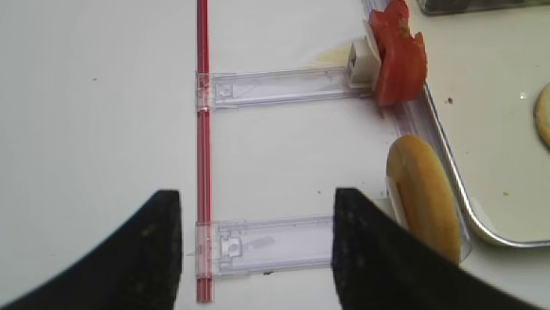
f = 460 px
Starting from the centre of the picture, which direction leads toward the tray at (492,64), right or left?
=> right
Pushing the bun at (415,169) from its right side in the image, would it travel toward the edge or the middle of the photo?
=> the middle
